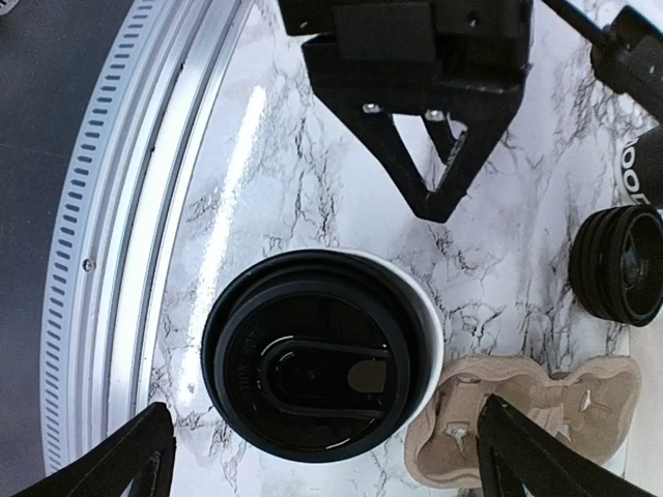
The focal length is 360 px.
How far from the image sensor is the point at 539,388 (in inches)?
8.28

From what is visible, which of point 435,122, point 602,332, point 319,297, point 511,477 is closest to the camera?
point 511,477

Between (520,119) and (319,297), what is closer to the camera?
(319,297)

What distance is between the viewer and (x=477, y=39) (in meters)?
0.08

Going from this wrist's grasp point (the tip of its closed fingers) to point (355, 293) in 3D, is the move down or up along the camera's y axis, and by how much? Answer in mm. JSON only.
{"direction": "up", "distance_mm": 36}

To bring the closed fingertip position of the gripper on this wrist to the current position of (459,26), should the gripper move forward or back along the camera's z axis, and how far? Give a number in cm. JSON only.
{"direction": "back", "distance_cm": 2.8}

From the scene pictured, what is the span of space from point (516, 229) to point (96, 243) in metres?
0.34

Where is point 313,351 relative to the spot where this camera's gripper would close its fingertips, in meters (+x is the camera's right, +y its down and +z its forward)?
(-0.005, -0.015, 0.028)

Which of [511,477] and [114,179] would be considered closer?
[511,477]

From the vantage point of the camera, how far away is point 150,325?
252mm

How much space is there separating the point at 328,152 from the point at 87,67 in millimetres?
248

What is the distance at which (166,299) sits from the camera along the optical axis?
25.2cm

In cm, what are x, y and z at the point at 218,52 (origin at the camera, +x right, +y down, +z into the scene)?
(-8.6, -15.8, 25.4)

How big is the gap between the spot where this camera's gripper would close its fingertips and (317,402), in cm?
2.8

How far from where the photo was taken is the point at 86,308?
25.4cm

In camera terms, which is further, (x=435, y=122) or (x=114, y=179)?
(x=114, y=179)

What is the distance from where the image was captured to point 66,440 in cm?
25.4

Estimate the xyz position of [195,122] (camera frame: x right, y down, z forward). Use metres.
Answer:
(-0.099, -0.095, 0.253)

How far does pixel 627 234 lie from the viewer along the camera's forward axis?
0.591 ft

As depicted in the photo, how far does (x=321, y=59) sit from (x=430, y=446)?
25.7cm

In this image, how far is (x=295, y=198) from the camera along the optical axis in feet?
0.82

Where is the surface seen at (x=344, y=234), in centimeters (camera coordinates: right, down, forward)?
(1.5, -0.8, 24.9)

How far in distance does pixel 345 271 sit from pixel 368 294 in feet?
0.04

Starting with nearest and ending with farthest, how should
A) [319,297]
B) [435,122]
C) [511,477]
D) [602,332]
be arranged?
[511,477], [319,297], [435,122], [602,332]

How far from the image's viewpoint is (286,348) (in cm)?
12.0

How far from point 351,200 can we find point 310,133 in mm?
58

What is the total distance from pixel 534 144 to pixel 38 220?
0.44m
